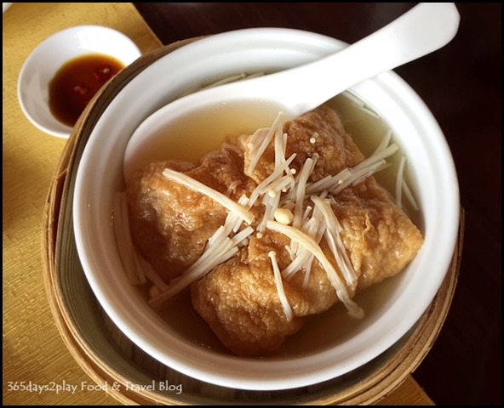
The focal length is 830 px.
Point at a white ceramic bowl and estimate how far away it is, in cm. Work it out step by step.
Location: (380, 301)
Endpoints: (80, 165), (451, 257)
Span in the image = √((451 - 80)² + (257 - 165)²) = 382 px
Physical span ≈ 14.6 cm
Distance from the camera = focal length · physical span / span in the image = 830 · 14.6 / 382 = 31.7 cm
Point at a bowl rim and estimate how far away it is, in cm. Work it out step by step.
Location: (216, 362)
Endpoints: (148, 352), (431, 114)
Span in the image = √((431 - 148)² + (352 - 114)²) = 370 px
Physical span ≈ 12.9 cm
Distance from the camera = focal length · physical span / span in the image = 830 · 12.9 / 370 = 28.9 cm
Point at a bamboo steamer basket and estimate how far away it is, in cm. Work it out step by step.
Location: (145, 369)
Endpoints: (42, 246), (386, 393)
Span in the image = √((386 - 42)² + (393 - 246)²) = 374 px
Physical span ≈ 14.1 cm
Distance from the camera = focal length · physical span / span in the image = 830 · 14.1 / 374 = 31.3 cm
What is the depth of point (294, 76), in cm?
34.1
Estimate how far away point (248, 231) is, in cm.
31.5
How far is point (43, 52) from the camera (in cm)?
40.7
